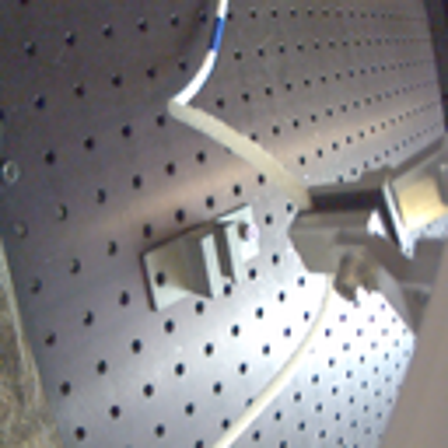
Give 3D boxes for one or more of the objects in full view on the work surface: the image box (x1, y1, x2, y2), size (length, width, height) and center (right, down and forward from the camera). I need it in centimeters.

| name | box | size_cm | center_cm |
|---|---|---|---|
| gray metal bracket | [144, 206, 259, 312] | [8.7, 3.6, 2.8] | [-0.5, 1.7, 23.6] |

